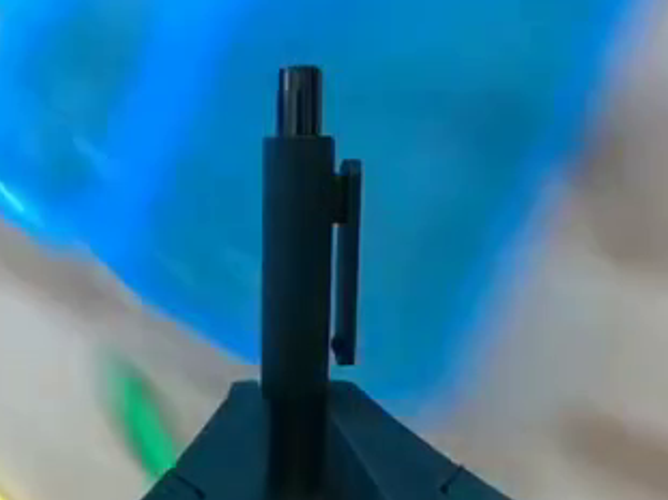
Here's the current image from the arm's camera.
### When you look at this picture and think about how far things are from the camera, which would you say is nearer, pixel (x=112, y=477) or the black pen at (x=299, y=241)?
The black pen at (x=299, y=241) is the nearer one.

